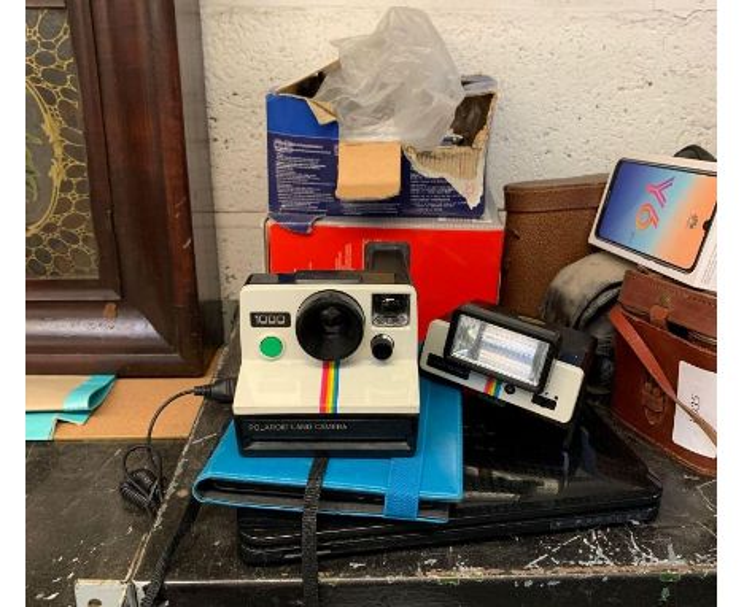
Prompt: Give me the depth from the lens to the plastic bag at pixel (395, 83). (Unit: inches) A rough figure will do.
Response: 37 inches

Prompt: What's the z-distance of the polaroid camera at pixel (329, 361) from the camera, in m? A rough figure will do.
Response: 0.80 metres

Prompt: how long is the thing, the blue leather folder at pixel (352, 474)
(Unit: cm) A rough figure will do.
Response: 18 centimetres

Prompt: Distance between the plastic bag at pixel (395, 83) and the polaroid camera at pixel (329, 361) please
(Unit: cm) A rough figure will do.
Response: 28 centimetres

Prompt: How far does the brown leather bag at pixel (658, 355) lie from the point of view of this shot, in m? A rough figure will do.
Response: 0.87 metres

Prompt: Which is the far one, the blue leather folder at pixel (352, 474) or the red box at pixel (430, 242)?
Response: the red box

